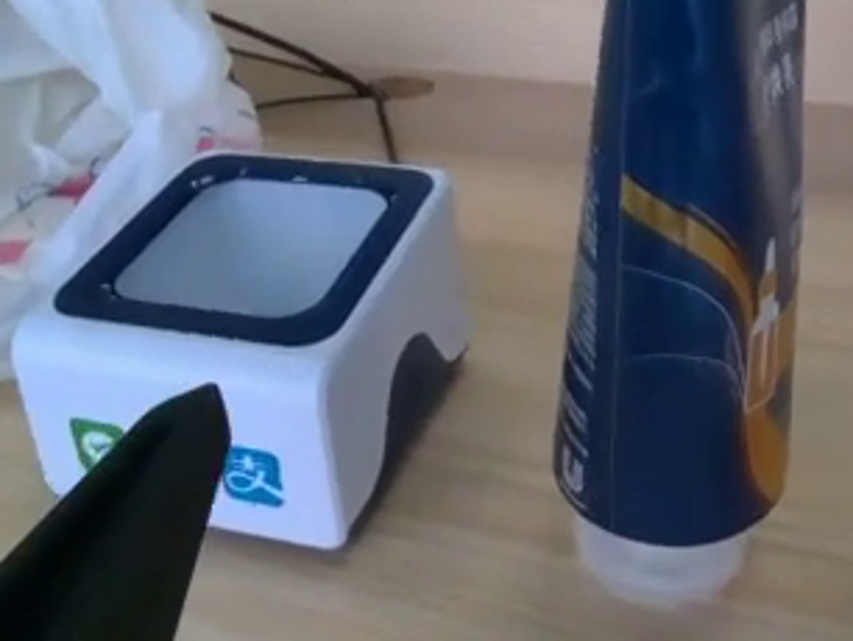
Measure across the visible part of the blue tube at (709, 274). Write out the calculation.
Real span ≈ 4.5 cm
Edge pixels: (576, 267), (798, 279)
Apparent span = √((798 − 576)² + (279 − 267)²) = 222 px
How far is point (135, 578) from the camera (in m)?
0.091
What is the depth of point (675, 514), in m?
0.202
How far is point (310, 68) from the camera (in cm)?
59.3
